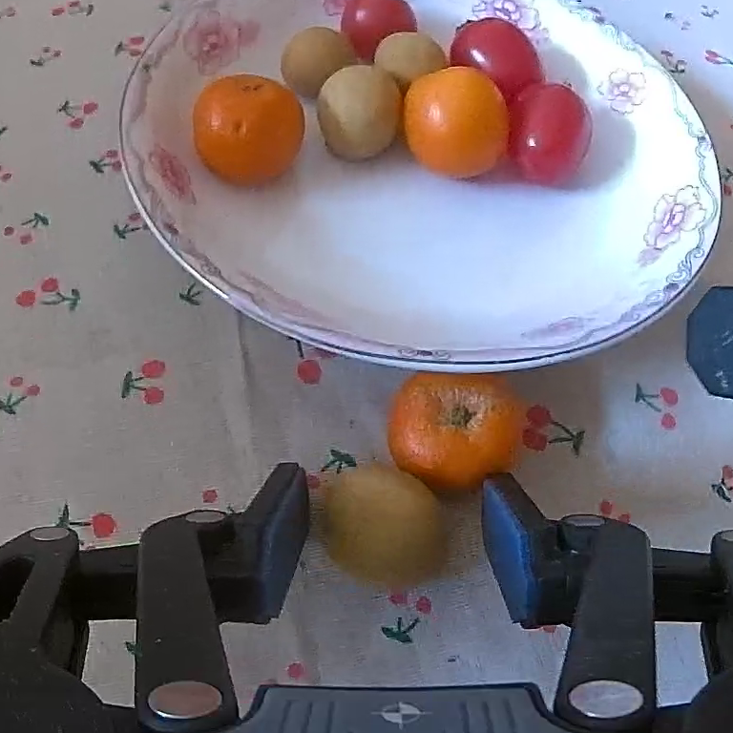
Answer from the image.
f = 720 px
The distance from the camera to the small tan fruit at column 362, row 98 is 21.1 cm.
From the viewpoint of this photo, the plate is 20.9 cm away.
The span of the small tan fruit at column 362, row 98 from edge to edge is 2.6 cm.
